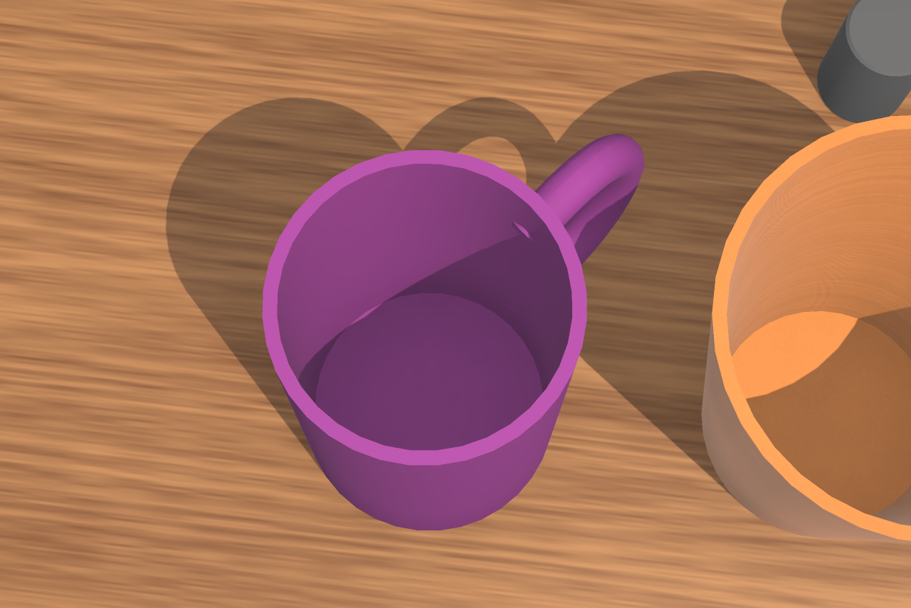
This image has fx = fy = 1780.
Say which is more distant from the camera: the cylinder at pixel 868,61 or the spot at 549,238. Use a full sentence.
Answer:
In terms of distance to the camera, between the cylinder at pixel 868,61 and the spot at 549,238 the larger belongs to the cylinder at pixel 868,61.
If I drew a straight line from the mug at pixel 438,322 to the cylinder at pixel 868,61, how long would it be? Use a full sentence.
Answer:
From the mug at pixel 438,322 to the cylinder at pixel 868,61 it is 13.0 cm.
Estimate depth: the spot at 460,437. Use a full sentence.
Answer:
Measured from the camera, the spot at 460,437 is 46.7 cm away.
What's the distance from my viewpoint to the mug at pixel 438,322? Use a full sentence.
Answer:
From the viewpoint of this photo, the mug at pixel 438,322 is 47.4 cm away.
